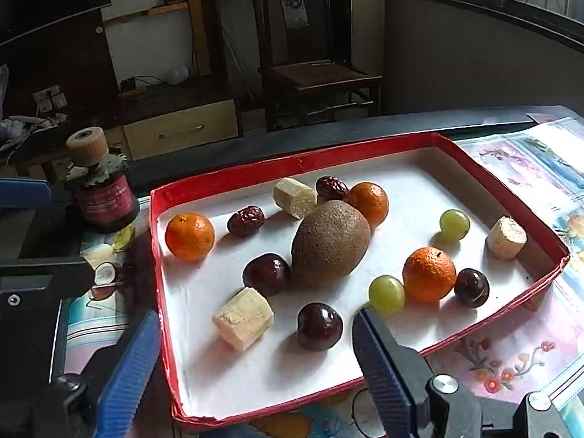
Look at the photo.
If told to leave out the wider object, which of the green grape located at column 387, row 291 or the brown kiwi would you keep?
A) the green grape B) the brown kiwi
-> A
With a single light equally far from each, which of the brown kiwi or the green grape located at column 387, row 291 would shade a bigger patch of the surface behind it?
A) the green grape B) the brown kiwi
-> B
